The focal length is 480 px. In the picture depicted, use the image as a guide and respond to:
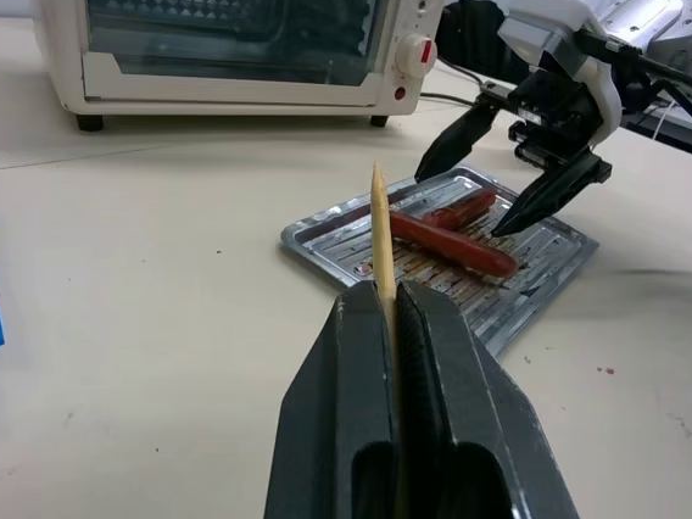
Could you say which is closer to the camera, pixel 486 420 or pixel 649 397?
pixel 486 420

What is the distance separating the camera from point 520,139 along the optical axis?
1.186ft

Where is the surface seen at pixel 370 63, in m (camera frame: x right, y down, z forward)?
(0.023, -0.183, 0.452)

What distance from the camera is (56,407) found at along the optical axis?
0.540ft

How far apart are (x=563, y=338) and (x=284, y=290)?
155 millimetres

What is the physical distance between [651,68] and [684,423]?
8.01 inches

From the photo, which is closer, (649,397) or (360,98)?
(649,397)

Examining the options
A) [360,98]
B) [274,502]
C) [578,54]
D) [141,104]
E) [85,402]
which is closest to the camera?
[274,502]

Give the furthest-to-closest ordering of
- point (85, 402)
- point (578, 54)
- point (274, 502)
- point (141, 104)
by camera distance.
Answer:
point (141, 104) → point (578, 54) → point (85, 402) → point (274, 502)

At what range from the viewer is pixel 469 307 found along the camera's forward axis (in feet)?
0.889

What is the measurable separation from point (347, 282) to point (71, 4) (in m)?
0.264

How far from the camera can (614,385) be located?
23.6 centimetres

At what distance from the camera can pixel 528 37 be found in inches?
11.35

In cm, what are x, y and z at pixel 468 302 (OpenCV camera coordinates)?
(7.0, 2.5, 27.4)

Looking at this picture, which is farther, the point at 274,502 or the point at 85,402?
the point at 85,402

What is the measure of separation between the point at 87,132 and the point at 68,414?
272 millimetres

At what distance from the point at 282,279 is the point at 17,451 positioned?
0.444ft

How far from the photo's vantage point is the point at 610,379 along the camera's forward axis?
0.785ft

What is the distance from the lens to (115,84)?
34.5 centimetres

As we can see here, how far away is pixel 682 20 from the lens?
32.0 centimetres

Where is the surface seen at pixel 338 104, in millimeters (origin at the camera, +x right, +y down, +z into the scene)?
(-8, -146, 455)

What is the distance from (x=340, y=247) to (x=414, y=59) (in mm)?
255

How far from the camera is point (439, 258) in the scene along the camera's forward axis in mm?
309
